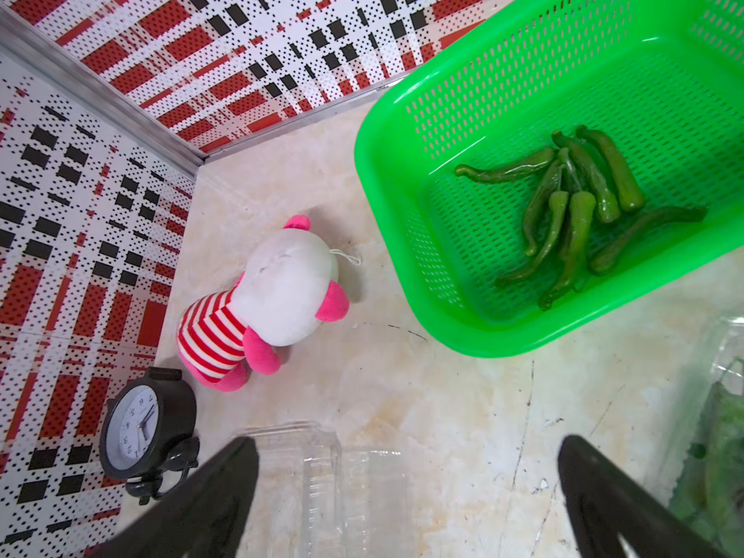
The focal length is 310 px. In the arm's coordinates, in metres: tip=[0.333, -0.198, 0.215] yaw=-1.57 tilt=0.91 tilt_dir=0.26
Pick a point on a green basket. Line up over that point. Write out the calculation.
Green basket: pixel (389, 203)
Spot straight below the gripper: (481, 428)
Error right in the picture ~ -0.052 m
Error up in the picture ~ 0.174 m
Picture right, in the arm's axes = (cos(yaw), sin(yaw)) = (cos(-1.57), sin(-1.57)) = (0.001, -1.000)
Picture up, in the arm's axes = (-sin(yaw), cos(yaw)) = (1.000, 0.001)
Move = error right * picture right + error up * picture up = -0.052 * (0.001, -1.000) + 0.174 * (1.000, 0.001) = (0.174, 0.052) m
New position = tip + move = (0.333, -0.198) + (0.174, 0.052) = (0.507, -0.146) m
Length of the move = sqrt(0.174**2 + 0.052**2) = 0.182 m
Lined up before the move (within 0.02 m)? 0.182 >= 0.02, so no
